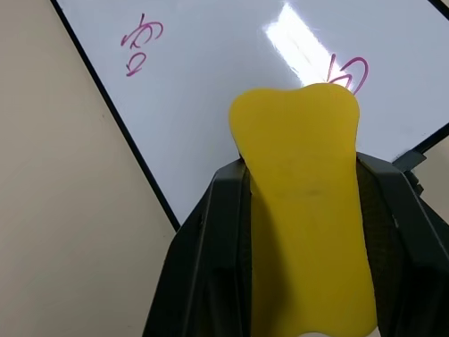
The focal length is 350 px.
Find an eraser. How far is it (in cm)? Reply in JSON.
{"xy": [301, 190], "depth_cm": 9.0}
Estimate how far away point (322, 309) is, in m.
0.083
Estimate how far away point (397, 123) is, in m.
0.187
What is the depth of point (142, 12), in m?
0.239
